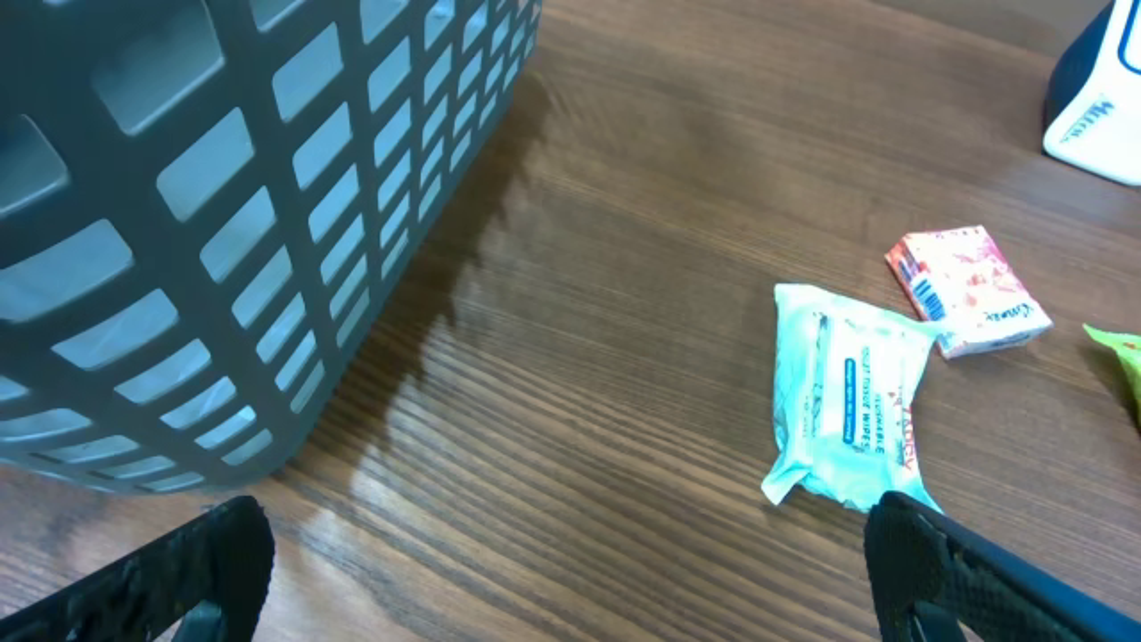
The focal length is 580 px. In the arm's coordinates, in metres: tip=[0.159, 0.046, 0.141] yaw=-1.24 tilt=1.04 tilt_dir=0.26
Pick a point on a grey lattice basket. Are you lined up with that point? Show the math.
Grey lattice basket: at (243, 136)
Spot straight below the gripper: (518, 626)
Gap right in the image ≈ -0.074 m
Gap up in the image ≈ 0.078 m
Image right, in the arm's axes = (cos(yaw), sin(yaw)) = (cos(-1.24), sin(-1.24)) = (0.325, -0.946)
Image up, in the arm's axes = (-sin(yaw), cos(yaw)) = (0.946, 0.325)
Move = gap right * image right + gap up * image up = -0.074 * (0.325, -0.946) + 0.078 * (0.946, 0.325) = (0.050, 0.095) m
New position = tip + move = (0.159, 0.046) + (0.050, 0.095) = (0.209, 0.141) m
Distance to move = sqrt(0.050^2 + 0.095^2) = 0.107 m
Lined up (within 0.02 m)? 0.107 >= 0.02, so no
